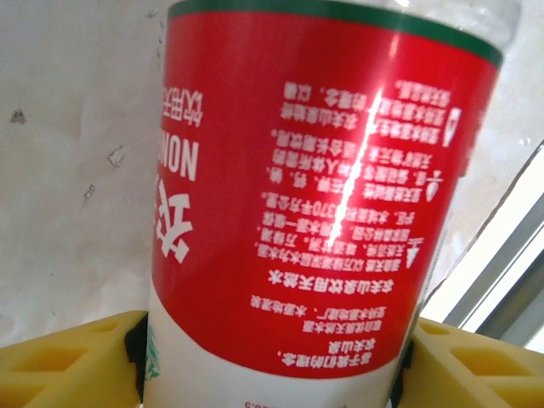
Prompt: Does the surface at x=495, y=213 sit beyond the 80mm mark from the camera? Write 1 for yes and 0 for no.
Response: 1

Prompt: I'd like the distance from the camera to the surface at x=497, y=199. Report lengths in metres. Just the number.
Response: 0.112

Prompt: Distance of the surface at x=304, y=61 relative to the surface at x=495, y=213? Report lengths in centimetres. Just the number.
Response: 10.2

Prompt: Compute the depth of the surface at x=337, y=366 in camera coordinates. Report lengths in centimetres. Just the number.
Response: 6.0

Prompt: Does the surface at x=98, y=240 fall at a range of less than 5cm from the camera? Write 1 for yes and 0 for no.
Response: 0

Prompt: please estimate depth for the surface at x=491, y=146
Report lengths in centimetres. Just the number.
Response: 10.7

